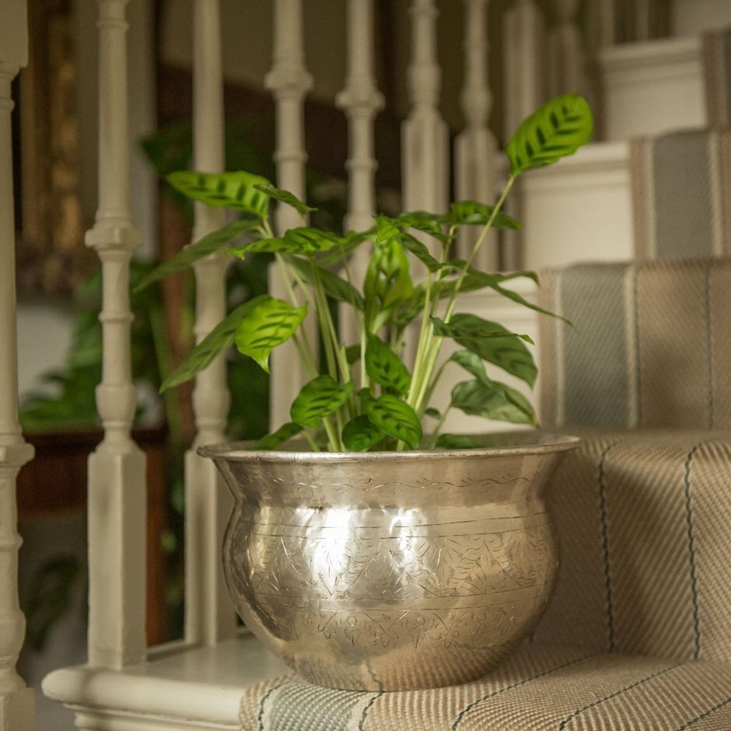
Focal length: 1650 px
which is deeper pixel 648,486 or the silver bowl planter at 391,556 Pixel 648,486
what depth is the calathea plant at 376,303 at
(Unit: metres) Around 1.261 m
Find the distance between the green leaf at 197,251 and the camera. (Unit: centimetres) Around 124.1 cm
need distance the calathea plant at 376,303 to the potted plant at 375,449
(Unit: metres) Around 0.118 m
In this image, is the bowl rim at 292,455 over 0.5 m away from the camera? Yes
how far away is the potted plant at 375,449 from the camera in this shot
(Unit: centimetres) Around 121.7 cm
